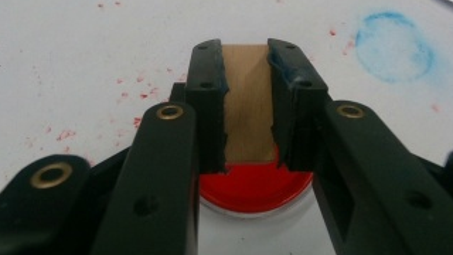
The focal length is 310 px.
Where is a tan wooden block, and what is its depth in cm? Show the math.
Location: (247, 105)
Opposite edges: (247, 43), (250, 161)
Span in pixels = sqrt((250 - 247)^2 + (161 - 43)^2) = 118 px
True span ≈ 4.1 cm
Depth = focal length * true span / span in pixels = 310 * 4.1 / 118 = 10.8 cm
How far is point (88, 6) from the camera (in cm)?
21.0
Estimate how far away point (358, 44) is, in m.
0.188
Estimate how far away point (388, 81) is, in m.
0.178
